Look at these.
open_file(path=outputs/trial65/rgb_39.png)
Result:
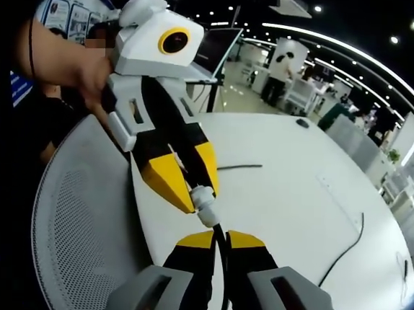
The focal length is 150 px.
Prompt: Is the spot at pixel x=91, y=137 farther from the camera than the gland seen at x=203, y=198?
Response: Yes

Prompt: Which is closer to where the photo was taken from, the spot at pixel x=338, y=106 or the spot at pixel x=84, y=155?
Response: The spot at pixel x=84, y=155

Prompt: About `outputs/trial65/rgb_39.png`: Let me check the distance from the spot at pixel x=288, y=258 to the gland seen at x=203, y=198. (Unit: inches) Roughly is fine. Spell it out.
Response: Eleven inches

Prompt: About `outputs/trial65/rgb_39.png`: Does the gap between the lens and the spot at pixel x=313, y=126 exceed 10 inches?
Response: Yes

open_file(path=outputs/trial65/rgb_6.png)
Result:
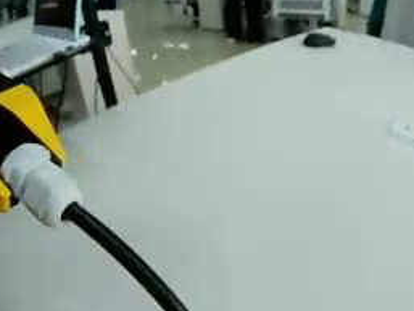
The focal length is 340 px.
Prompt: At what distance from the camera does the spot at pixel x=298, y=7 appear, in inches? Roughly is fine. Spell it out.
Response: One hundred five inches

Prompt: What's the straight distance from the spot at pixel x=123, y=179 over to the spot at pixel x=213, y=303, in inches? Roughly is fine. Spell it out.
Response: Nine inches

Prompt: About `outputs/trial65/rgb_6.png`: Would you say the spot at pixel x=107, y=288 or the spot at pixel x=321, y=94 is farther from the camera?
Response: The spot at pixel x=321, y=94

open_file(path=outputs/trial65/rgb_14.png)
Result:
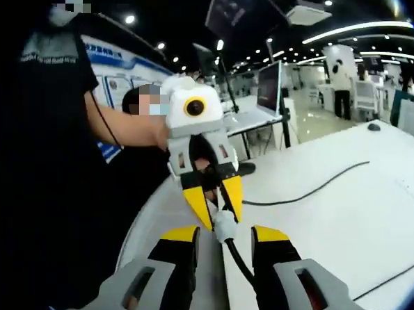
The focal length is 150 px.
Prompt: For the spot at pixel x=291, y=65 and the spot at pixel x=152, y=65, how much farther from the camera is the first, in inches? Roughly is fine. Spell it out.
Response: Fifty-five inches

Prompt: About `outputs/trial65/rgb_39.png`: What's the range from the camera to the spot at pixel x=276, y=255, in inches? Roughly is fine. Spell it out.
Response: Ten inches

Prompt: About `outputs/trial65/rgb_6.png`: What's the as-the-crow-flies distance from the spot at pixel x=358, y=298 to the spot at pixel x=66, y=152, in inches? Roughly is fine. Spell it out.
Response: Nineteen inches

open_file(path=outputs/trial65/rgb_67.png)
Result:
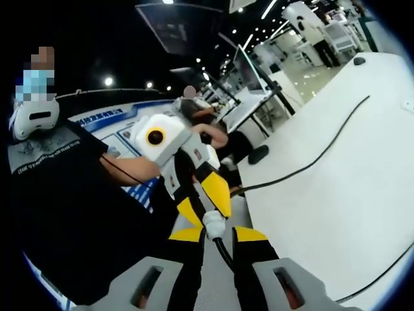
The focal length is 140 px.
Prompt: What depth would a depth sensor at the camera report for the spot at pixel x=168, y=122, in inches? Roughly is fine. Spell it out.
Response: Seven inches

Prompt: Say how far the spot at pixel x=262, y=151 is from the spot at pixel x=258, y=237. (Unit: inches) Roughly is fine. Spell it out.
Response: Eighteen inches

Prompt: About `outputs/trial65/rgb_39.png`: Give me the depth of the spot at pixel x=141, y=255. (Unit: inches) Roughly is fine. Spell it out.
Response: Nine inches

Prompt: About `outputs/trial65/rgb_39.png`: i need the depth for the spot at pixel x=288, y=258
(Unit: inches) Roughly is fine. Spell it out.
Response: Nine inches

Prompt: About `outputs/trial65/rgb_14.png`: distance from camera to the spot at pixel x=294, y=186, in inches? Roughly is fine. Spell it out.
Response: Fifteen inches

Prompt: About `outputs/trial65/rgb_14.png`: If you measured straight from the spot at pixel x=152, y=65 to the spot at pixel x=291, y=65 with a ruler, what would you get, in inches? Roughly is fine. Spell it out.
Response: One hundred eighty-eight inches

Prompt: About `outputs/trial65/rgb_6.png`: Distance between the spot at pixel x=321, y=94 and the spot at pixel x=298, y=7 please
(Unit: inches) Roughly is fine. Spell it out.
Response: Ninety-six inches

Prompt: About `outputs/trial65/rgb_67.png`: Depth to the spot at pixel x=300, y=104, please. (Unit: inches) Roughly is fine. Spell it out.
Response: Sixty-four inches

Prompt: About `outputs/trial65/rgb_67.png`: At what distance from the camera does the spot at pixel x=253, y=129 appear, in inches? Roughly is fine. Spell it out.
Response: Sixty-nine inches

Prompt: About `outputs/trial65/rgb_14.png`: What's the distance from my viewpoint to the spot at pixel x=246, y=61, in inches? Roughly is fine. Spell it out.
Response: One hundred seventy-one inches

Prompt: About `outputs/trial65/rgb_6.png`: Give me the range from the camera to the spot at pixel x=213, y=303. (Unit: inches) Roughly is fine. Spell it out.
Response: Eleven inches

